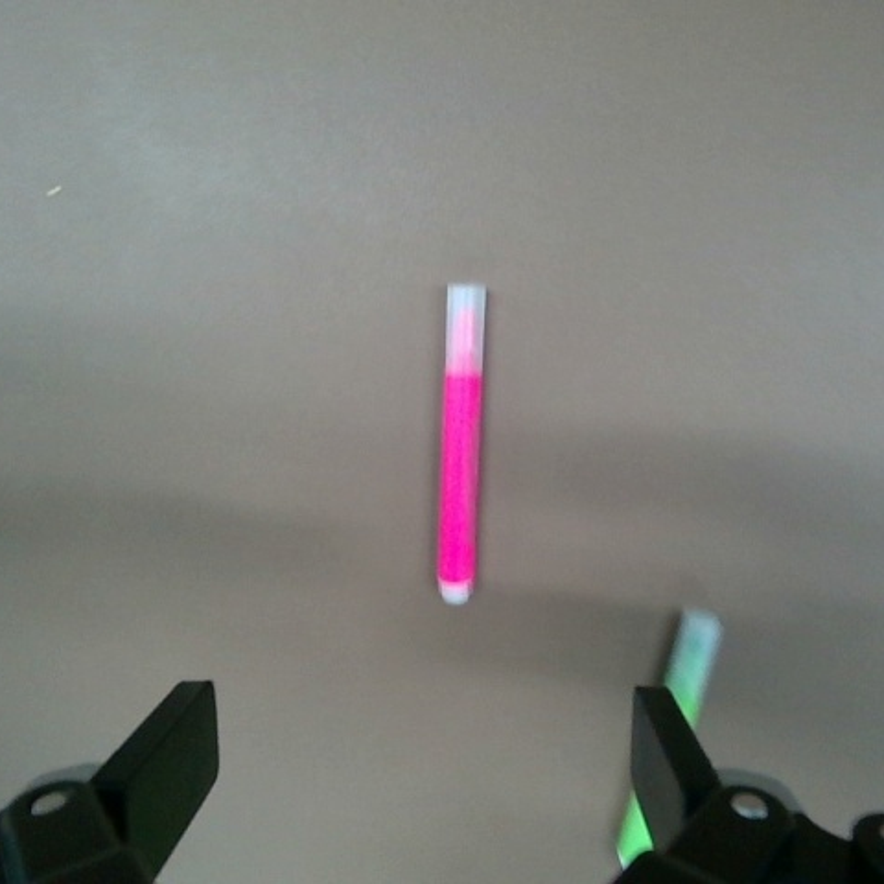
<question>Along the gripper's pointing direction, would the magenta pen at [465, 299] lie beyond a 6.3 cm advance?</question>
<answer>Yes</answer>
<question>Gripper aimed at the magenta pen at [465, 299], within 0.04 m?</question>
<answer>No</answer>
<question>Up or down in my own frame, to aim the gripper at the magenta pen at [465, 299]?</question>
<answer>Up</answer>
